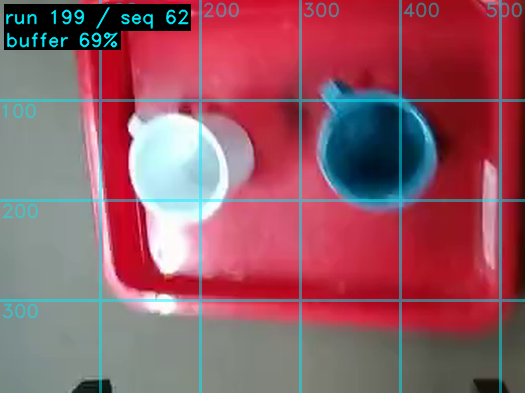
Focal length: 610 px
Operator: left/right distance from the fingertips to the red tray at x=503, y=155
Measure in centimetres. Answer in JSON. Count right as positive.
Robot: {"right_cm": 12.5}
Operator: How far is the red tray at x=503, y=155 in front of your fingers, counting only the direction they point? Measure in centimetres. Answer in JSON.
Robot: {"value_cm": 26.4}
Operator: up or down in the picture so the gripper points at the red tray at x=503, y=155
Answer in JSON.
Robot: {"value": "up"}
